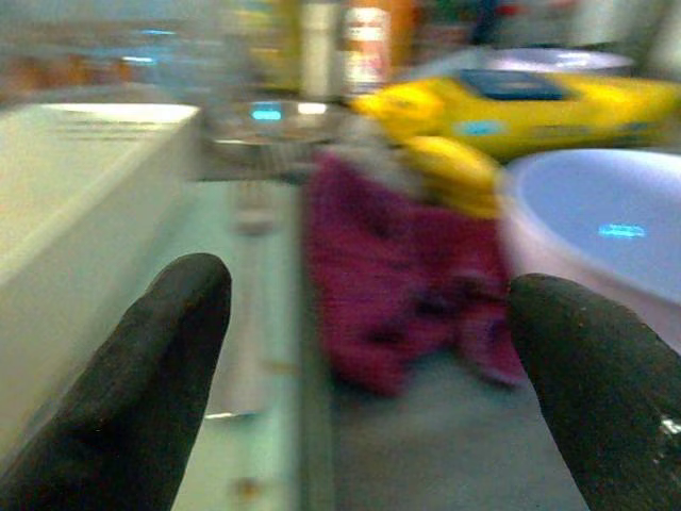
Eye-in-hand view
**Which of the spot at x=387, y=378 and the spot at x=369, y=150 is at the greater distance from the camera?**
the spot at x=369, y=150

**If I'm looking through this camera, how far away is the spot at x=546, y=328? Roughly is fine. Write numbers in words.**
eighty-three millimetres

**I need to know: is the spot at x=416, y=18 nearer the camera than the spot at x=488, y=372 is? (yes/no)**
no

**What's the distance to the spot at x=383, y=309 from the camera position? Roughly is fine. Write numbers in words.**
one hundred sixty-nine millimetres

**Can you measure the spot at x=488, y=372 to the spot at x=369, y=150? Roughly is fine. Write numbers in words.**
one hundred ninety-three millimetres

